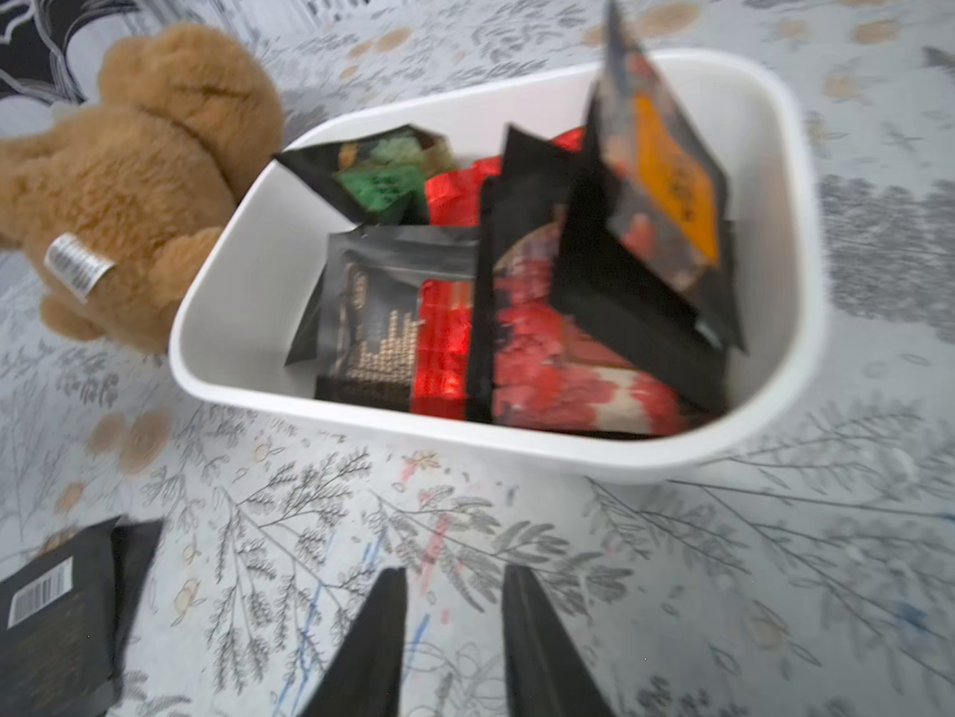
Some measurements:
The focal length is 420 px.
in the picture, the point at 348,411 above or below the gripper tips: above
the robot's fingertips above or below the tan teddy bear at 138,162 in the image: below
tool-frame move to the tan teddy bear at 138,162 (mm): left by 180, up by 70, forward by 190
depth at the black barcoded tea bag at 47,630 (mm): 203
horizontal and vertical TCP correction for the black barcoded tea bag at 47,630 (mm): left by 198, down by 116
